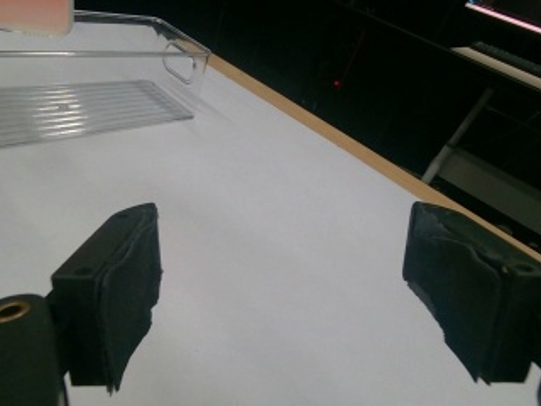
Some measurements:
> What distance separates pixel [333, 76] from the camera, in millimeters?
1943
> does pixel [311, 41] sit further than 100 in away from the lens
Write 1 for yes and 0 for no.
0
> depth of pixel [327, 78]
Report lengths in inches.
74.5
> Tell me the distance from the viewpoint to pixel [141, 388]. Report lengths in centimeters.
17.2
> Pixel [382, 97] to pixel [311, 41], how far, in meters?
0.441
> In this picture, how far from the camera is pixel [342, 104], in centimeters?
195.9
